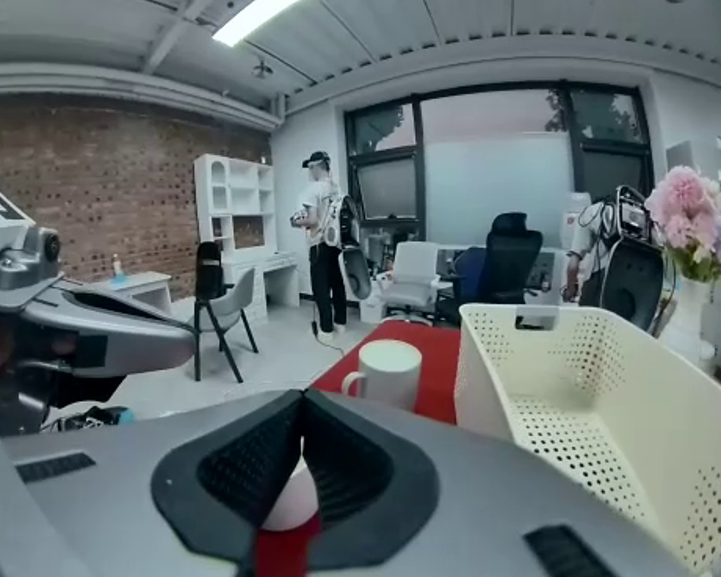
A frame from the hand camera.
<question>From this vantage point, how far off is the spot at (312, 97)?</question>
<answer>245.7 cm</answer>
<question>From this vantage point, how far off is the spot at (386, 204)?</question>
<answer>293.5 cm</answer>
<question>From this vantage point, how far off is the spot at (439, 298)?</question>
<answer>224.3 cm</answer>
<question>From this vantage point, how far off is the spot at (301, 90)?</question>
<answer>248.0 cm</answer>
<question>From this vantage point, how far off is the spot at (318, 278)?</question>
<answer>204.9 cm</answer>
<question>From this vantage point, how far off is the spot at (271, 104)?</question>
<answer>256.9 cm</answer>
